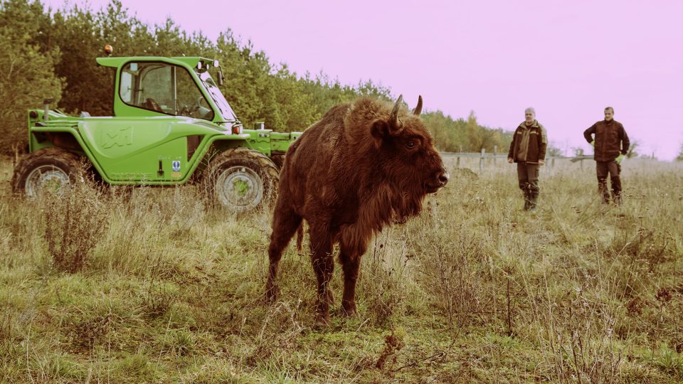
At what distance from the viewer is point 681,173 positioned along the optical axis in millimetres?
19094

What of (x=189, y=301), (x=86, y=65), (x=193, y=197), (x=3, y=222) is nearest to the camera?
(x=189, y=301)

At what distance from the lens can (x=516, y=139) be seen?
10.7 metres

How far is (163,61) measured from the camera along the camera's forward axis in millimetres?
9094

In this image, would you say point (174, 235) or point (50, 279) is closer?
point (50, 279)

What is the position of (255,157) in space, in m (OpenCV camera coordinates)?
(-1.46, -0.58, 8.52)

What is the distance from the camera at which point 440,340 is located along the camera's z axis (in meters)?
4.14

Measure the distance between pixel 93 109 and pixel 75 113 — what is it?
989 millimetres

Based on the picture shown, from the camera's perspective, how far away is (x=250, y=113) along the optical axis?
21.0 meters

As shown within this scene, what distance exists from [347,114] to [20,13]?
22.6 meters

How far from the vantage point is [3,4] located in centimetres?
2112

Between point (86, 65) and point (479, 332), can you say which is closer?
point (479, 332)

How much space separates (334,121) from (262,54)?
72.0 ft

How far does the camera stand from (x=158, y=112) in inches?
360

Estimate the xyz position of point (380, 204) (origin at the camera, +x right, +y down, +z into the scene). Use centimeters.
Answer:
(32, 10, 408)

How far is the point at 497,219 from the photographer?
7.95 meters

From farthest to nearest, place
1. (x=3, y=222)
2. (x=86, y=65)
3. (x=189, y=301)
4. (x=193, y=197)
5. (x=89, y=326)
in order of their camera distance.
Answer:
1. (x=86, y=65)
2. (x=193, y=197)
3. (x=3, y=222)
4. (x=189, y=301)
5. (x=89, y=326)

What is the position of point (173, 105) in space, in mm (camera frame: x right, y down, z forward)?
(-3051, -1567, 9172)

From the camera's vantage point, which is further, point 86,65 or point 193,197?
point 86,65

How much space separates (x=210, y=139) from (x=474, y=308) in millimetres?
5735

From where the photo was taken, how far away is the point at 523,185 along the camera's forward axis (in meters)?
10.5

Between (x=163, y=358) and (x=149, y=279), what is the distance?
5.42 ft

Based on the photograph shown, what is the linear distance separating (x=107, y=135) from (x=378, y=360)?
723 centimetres
